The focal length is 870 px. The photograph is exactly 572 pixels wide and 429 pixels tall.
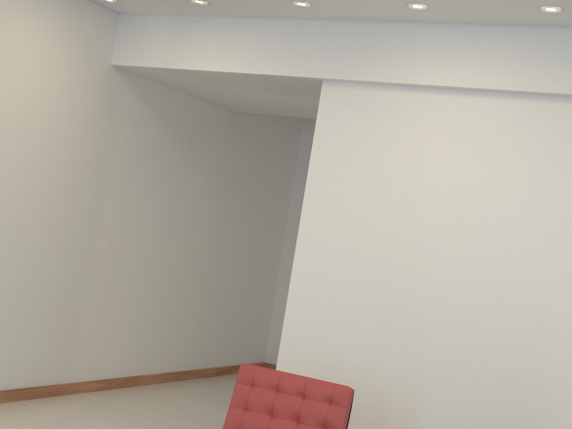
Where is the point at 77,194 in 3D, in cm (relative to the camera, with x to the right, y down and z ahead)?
(-169, -16, 706)

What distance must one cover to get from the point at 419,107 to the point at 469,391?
196 centimetres

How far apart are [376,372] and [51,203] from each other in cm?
286

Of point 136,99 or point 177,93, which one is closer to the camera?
point 136,99

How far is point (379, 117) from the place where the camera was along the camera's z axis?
613 cm

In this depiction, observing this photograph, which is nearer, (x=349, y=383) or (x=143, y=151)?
(x=349, y=383)

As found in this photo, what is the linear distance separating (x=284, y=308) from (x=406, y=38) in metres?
4.87

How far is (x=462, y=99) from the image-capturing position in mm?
5857

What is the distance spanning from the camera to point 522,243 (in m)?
5.57

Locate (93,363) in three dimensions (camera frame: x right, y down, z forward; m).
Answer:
(-1.65, 1.28, 7.51)

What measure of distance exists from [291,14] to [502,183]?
6.48 feet

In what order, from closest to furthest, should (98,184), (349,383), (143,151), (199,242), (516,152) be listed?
1. (516,152)
2. (349,383)
3. (98,184)
4. (143,151)
5. (199,242)

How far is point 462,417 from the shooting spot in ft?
18.5

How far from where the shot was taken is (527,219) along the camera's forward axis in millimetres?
5577

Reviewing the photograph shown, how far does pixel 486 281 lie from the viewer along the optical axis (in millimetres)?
5660

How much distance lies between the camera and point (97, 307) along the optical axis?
24.5 ft

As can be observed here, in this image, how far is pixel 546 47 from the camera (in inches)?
218

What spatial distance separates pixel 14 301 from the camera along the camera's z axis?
6.61 m

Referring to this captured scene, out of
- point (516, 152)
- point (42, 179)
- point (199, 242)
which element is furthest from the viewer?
point (199, 242)

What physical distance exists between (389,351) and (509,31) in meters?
2.29

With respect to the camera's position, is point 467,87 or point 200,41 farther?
point 200,41

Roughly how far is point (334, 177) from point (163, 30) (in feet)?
6.40

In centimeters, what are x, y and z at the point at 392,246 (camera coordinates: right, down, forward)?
(74, 22, 599)
